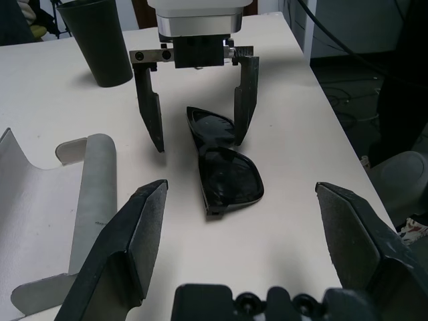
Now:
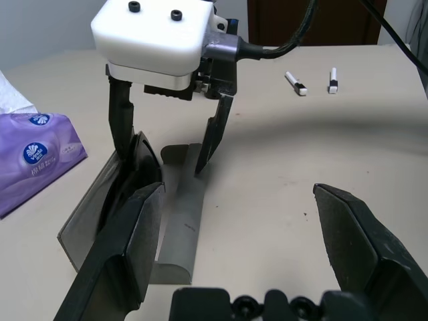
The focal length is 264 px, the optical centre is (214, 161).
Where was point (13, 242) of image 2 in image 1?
out of view
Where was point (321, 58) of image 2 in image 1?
hidden
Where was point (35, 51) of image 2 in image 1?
out of view
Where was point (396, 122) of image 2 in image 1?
[286, 79]
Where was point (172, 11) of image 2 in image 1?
out of view
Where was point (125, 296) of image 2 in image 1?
on the gripper
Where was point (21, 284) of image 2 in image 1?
out of view
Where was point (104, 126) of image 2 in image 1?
out of view
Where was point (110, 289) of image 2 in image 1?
on the gripper
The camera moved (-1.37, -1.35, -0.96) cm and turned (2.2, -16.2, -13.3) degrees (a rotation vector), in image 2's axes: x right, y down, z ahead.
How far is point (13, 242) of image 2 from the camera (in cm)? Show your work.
In image 1: out of view, so can't triangulate
Depth by eye ~ 23.4 cm
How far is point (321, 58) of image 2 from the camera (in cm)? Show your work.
In image 1: hidden, so can't triangulate
Depth by eye ~ 56.9 cm
